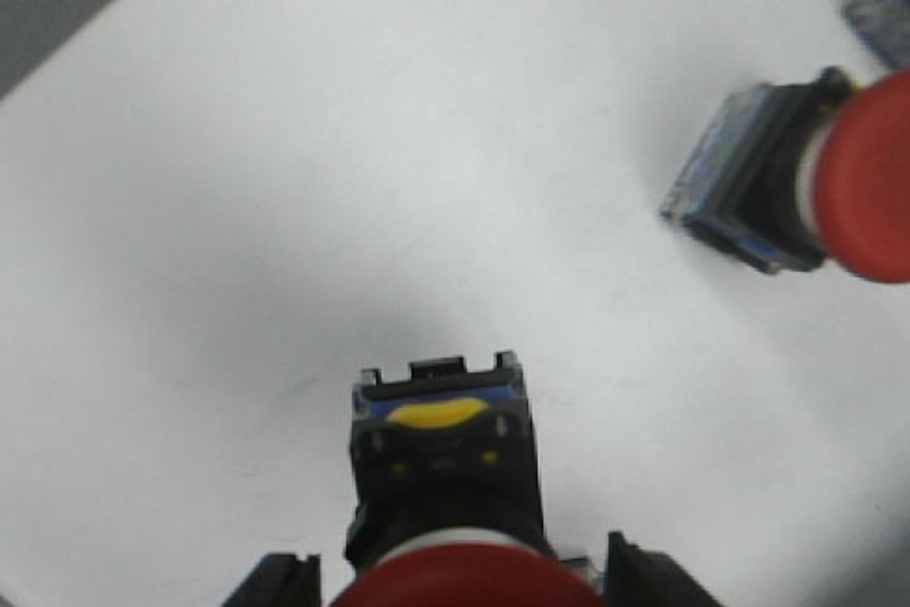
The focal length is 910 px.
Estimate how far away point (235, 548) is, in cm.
24.2
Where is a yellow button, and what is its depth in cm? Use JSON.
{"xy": [443, 414], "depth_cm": 14.3}
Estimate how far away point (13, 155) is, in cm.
21.2
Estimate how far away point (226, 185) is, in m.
0.221
